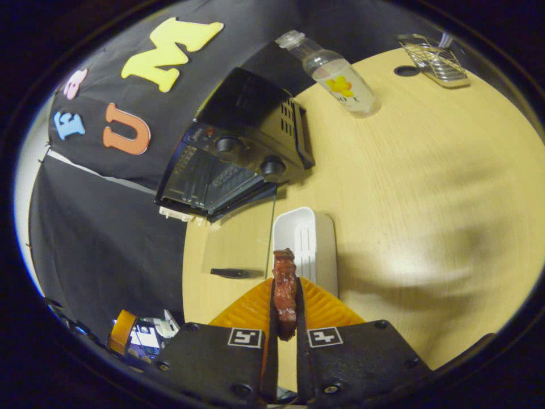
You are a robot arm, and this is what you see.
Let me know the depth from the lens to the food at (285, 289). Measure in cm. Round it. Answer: 10
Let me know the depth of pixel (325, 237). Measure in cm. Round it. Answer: 22
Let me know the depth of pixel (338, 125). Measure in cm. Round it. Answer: 29
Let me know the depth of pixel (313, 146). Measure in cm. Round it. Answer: 32
